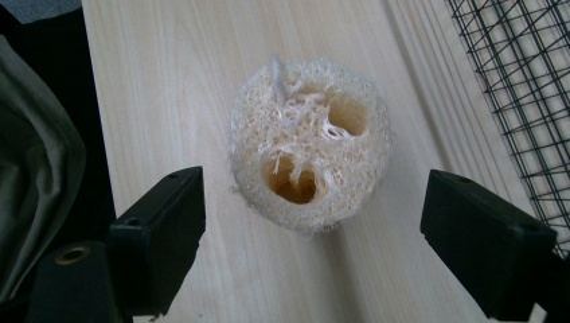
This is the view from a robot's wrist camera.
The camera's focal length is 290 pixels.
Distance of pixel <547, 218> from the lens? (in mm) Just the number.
161

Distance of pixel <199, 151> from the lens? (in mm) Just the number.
191

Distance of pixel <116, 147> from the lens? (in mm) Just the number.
199

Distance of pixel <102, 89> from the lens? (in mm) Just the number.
207

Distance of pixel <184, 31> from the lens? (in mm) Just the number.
207

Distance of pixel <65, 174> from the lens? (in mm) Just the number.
292

